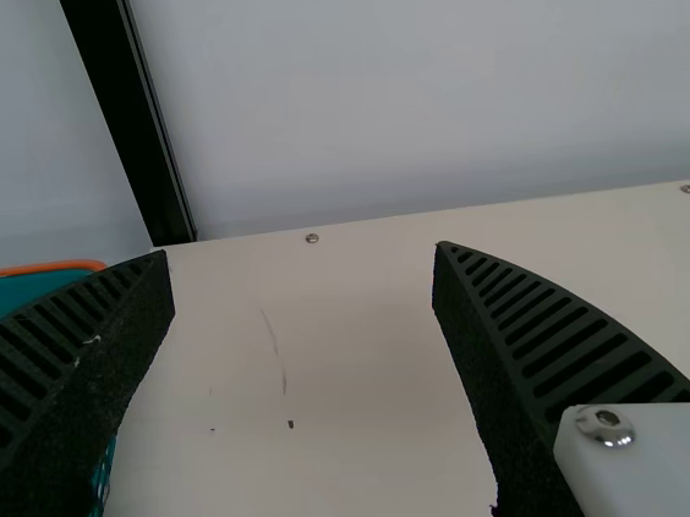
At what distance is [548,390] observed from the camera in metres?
0.083

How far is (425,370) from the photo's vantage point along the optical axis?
0.386 metres

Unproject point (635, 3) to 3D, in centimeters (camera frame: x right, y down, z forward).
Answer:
(28.2, -24.8, 45.9)

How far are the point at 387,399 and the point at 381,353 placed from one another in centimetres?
4.1

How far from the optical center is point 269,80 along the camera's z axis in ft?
1.482

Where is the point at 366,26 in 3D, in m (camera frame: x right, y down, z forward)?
(0.020, -0.214, 0.434)

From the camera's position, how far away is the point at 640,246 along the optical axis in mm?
485

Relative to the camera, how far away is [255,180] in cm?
51.9

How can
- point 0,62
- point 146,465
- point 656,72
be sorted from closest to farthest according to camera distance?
point 146,465 → point 0,62 → point 656,72

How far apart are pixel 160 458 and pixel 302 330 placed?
0.146 m

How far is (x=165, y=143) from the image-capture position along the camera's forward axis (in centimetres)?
45.1

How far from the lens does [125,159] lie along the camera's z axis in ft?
1.443

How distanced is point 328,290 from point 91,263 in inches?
8.10

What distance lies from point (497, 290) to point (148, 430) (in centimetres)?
32.7

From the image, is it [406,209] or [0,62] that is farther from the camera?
[406,209]

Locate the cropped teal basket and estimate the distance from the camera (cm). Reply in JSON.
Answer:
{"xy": [21, 273], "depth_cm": 39.3}

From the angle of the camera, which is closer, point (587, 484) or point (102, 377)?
point (587, 484)

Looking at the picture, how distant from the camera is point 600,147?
0.562 m
